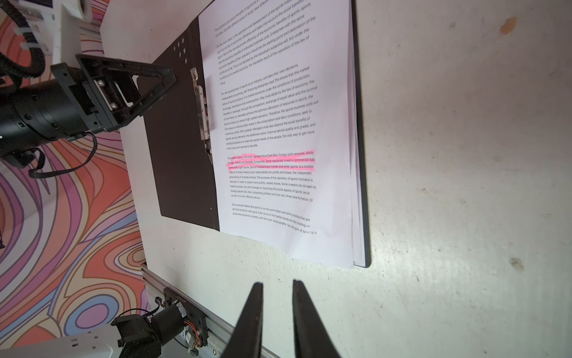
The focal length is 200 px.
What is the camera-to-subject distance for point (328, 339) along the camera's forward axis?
0.202ft

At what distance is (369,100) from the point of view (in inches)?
6.61

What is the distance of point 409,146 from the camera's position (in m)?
0.155

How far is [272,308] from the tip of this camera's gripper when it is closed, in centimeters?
23.0

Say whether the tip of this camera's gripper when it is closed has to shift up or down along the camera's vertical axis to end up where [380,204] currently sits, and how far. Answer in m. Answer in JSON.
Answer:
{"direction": "up", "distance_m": 0.028}

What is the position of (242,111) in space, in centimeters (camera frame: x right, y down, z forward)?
(-4.5, -8.0, 26.2)

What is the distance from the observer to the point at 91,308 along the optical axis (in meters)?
0.591

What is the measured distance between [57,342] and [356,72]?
1.853 ft

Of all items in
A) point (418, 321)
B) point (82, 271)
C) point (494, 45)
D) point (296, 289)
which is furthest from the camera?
point (82, 271)

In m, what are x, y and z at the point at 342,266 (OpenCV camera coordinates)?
(0.066, 0.085, 0.204)

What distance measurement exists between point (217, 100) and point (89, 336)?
45.0cm

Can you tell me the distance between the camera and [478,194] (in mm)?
134

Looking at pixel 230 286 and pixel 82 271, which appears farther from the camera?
pixel 82 271

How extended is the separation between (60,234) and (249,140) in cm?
66.1

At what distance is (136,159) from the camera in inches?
21.82

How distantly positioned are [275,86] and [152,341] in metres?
0.520

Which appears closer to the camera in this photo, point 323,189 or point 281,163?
point 323,189

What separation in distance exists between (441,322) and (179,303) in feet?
1.685

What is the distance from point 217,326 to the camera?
1.320 ft

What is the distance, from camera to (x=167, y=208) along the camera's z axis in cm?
46.7

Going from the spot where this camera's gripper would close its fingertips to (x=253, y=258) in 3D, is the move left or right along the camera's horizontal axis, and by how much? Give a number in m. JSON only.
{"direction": "left", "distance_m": 0.035}

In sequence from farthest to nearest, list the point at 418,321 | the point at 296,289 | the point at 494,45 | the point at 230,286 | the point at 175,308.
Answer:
1. the point at 175,308
2. the point at 230,286
3. the point at 418,321
4. the point at 494,45
5. the point at 296,289

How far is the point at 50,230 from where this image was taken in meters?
0.541

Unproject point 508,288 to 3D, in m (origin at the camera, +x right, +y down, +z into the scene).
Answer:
(0.152, 0.068, 0.132)

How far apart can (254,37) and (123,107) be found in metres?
0.164

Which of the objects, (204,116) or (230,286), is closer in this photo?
(204,116)

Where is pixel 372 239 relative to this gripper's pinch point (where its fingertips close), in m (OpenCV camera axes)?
(0.089, 0.003, 0.090)
